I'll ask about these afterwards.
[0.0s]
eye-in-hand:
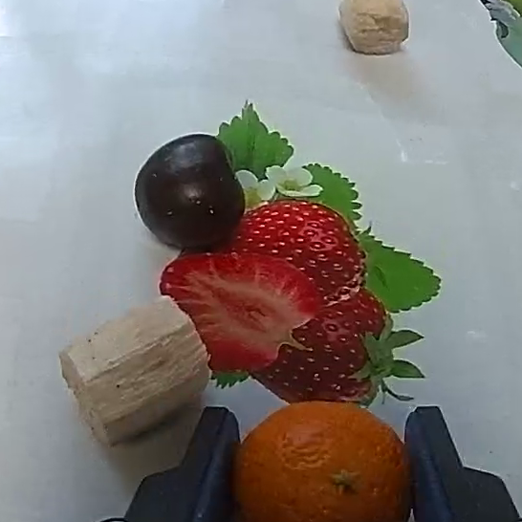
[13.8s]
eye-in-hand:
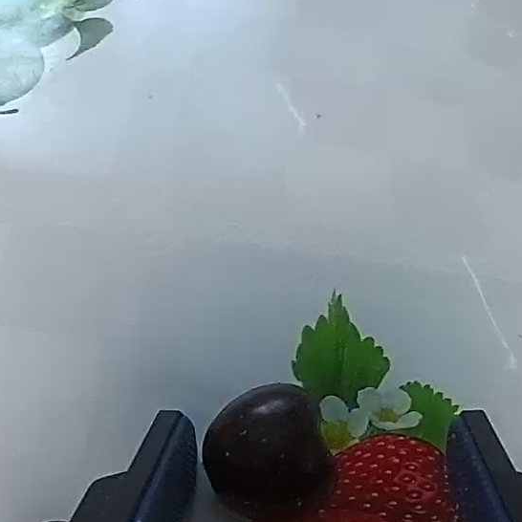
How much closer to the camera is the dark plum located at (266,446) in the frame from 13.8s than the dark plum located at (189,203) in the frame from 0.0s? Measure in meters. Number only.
0.027
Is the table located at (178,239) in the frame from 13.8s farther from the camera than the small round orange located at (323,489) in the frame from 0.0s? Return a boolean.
True
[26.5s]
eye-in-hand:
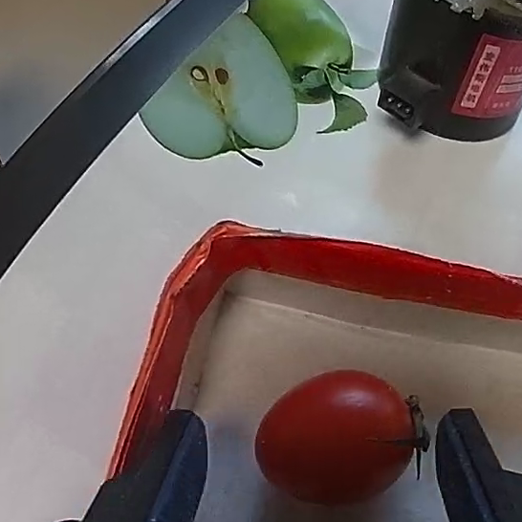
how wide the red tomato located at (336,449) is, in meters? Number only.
0.029
